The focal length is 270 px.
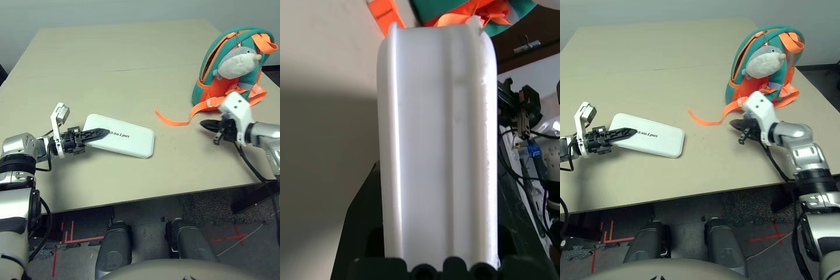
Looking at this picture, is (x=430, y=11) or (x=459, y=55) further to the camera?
(x=430, y=11)

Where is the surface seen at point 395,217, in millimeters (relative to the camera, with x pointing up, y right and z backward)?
(-21, -6, -72)

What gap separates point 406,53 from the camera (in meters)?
0.07

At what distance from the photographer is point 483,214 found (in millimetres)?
72

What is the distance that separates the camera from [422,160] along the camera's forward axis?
0.239 ft

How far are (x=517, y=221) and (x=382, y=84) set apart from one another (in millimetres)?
56

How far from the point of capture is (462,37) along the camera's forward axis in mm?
74

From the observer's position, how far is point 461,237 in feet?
0.24

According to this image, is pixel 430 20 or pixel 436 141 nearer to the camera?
pixel 436 141

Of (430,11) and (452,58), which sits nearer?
(452,58)

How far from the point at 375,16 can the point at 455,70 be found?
0.739 ft

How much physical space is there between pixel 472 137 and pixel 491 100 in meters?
0.01

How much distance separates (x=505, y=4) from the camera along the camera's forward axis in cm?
43.2

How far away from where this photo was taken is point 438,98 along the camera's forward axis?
0.238ft

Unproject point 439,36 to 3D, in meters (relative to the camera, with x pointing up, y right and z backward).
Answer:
(0.028, 0.005, -0.074)

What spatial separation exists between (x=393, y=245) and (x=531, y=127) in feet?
1.46

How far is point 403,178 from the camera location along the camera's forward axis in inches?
2.84

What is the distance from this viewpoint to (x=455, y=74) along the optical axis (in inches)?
2.84

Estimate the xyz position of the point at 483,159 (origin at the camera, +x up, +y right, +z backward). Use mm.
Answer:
(-5, 17, -72)

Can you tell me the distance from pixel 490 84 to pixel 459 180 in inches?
1.05

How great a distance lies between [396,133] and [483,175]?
1.00 inches
